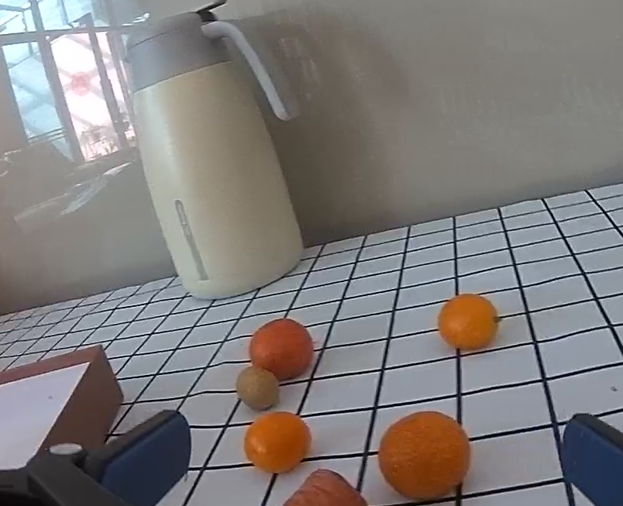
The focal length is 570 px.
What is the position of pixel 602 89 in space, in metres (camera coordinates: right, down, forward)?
(0.296, -0.174, 0.529)

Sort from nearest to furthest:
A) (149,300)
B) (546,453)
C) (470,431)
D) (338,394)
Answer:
(546,453), (470,431), (338,394), (149,300)

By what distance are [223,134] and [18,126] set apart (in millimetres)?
384

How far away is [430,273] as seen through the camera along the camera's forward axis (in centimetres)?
46.7

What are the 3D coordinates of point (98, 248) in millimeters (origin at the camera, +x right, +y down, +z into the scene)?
(-287, -8, 742)

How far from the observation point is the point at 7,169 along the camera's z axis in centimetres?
74.1

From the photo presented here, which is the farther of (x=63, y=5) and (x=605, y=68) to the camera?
(x=63, y=5)

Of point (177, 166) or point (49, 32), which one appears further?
point (49, 32)

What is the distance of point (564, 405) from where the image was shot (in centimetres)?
25.8

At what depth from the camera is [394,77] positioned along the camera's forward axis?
582 millimetres

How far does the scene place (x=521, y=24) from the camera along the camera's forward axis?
0.531m

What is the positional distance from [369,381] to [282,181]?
27.8cm

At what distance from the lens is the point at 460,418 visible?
279 mm

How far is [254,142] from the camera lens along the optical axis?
53.9 centimetres

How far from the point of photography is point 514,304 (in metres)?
0.372

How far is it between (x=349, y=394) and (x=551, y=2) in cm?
44.3

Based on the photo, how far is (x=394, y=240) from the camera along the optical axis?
0.569m

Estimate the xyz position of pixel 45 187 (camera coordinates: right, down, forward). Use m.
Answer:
(-0.366, -0.092, 0.733)

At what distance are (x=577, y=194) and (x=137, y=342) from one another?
1.488 feet

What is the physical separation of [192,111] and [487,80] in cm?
29.5

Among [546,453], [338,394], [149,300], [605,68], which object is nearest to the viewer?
[546,453]

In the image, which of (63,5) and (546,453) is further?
(63,5)

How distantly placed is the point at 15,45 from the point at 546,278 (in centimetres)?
70.8
